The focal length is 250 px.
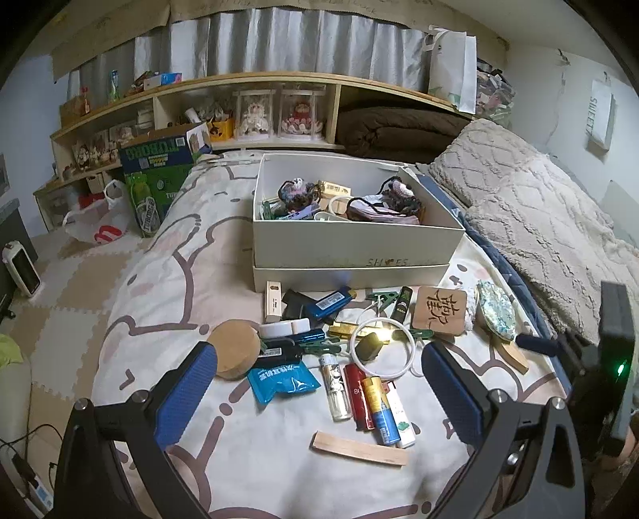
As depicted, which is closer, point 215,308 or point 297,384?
point 297,384

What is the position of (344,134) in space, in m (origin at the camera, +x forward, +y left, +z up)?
(0.784, -0.098, 0.503)

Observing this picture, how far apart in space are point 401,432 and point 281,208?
38.5cm

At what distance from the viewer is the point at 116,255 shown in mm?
668

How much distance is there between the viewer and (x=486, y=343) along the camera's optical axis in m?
0.29

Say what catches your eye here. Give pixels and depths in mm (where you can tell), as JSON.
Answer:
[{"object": "white shoe box", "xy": [352, 243], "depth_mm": 304}, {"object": "carved wooden coaster", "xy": [439, 313], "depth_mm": 303}, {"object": "white cable ring", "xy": [383, 351]}, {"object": "green Tuborg carton", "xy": [159, 175], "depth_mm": 616}, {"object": "blue packet", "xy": [279, 381], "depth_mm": 229}, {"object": "beige blanket", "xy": [538, 208]}]

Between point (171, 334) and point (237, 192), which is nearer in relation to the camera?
point (171, 334)

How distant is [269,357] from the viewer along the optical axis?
24.9 centimetres

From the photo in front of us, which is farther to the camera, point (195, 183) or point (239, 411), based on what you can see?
point (195, 183)

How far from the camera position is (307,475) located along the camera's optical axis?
0.17m

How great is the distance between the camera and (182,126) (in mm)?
674

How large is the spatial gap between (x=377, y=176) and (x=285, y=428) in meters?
0.51

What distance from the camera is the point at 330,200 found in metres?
0.43

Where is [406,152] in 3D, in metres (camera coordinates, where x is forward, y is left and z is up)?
(0.817, -0.341, 0.464)

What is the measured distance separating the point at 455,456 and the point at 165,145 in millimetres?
908

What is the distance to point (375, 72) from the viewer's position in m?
0.86

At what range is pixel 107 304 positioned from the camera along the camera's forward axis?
0.52 metres

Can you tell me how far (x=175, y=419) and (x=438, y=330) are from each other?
313 mm
